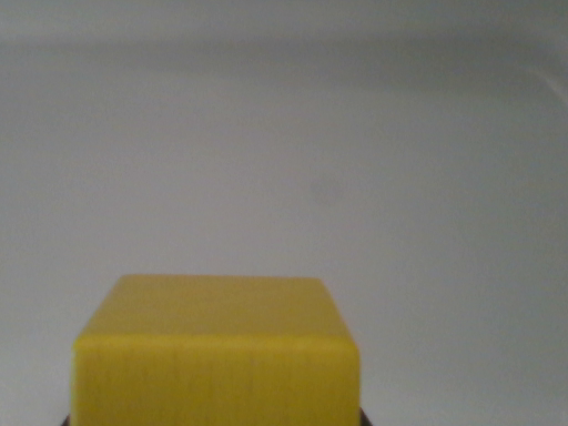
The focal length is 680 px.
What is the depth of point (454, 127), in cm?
29.1
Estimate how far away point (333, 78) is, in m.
0.290
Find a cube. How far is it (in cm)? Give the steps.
Location: (194, 365)
Endpoints: (72, 366), (358, 366)
Size in the image = 358 - 72 = 286 px
Real size ≈ 3.8 cm
Distance = focal length * real size / size in the image = 680 * 3.8 / 286 = 9.0 cm
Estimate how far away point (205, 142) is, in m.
0.296
